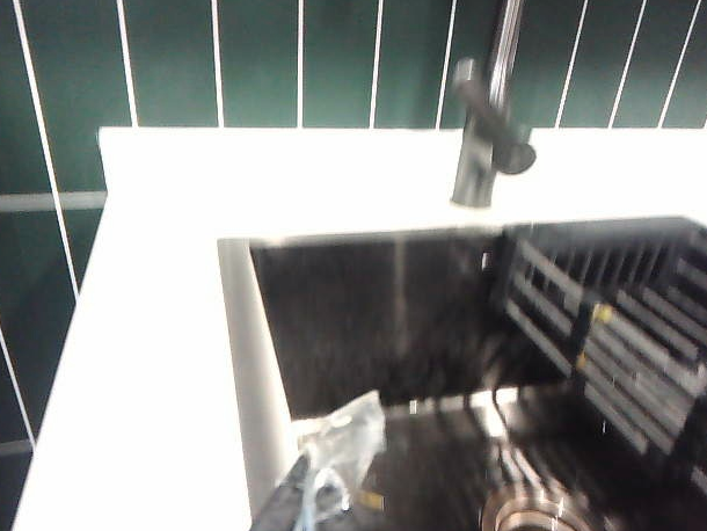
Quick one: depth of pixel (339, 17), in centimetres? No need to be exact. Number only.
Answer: 50
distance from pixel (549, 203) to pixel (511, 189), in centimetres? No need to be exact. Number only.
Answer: 5
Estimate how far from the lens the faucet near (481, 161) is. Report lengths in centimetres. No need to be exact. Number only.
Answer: 50
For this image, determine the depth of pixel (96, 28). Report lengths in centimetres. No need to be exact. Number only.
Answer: 46
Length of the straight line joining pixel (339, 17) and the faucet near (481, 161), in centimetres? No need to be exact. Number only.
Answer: 19
